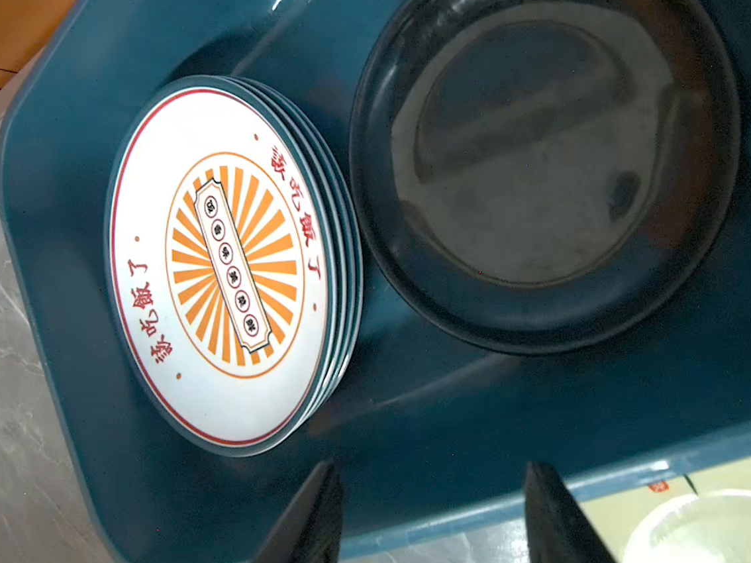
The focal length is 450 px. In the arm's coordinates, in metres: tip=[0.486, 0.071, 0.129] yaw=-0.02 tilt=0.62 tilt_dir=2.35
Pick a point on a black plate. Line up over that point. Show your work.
Black plate: pixel (542, 150)
Spot straight below the gripper: (532, 356)
Error right in the picture: about 0.002 m
Error up in the picture: about 0.075 m
Picture right, in the arm's axes = (cos(yaw), sin(yaw)) = (cos(-0.02), sin(-0.02)) = (1.000, -0.020)
Picture up, in the arm's axes = (-sin(yaw), cos(yaw)) = (0.020, 1.000)
Move = error right * picture right + error up * picture up = 0.002 * (1.000, -0.020) + 0.075 * (0.020, 1.000) = (0.004, 0.075) m
New position = tip + move = (0.486, 0.071) + (0.004, 0.075) = (0.490, 0.146) m
Distance to move = sqrt(0.004^2 + 0.075^2) = 0.075 m
Lined up before moving (within 0.02 m)? 0.075 >= 0.02, so no
